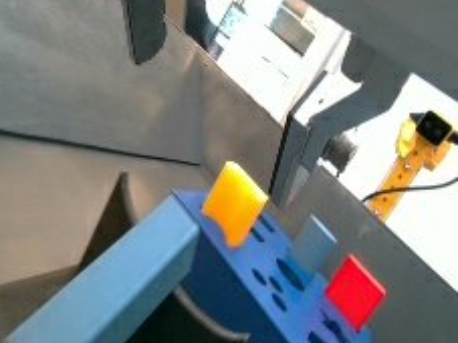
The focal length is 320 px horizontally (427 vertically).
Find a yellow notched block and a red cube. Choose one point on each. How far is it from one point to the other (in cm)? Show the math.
Yellow notched block: pixel (235, 200), depth ≈ 34.3 cm
Red cube: pixel (354, 289), depth ≈ 39.8 cm
Offset across the image ≈ 18.2 cm
Depth offset = 39.8 - 34.3 = 5.5 cm
Distance = √(offset across the image² + depth offset²) = √(18.2² + 5.5²) = 19.0 cm
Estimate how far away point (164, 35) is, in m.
0.164
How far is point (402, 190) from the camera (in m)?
0.543
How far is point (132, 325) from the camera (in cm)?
17.3
